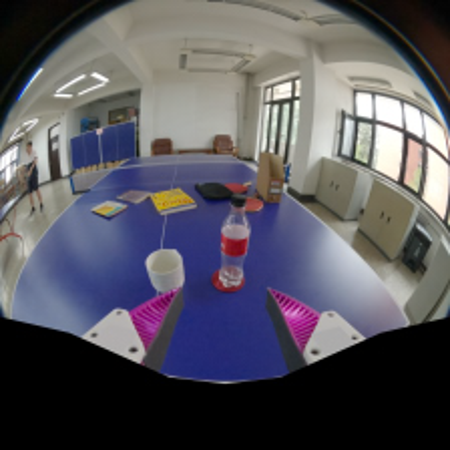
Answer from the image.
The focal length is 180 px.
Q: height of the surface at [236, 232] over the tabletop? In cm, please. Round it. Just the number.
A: 18
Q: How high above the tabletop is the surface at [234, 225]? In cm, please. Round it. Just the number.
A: 19
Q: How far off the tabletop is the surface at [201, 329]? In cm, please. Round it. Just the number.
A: 0
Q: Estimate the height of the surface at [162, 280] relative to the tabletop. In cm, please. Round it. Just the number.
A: 7
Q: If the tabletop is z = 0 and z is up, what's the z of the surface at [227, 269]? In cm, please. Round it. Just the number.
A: 7
